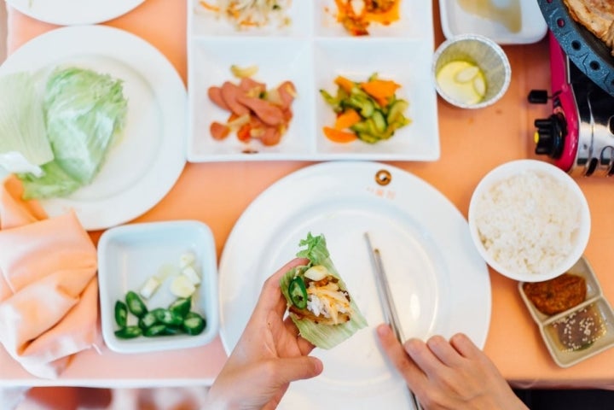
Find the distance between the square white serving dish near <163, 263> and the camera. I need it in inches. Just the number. 33.9
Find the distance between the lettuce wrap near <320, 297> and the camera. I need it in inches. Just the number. 30.2
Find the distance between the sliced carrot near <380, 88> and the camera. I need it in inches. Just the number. 35.6
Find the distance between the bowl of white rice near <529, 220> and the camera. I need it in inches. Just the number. 33.7
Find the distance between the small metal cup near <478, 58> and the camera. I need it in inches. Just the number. 35.1
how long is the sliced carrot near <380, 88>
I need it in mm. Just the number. 39
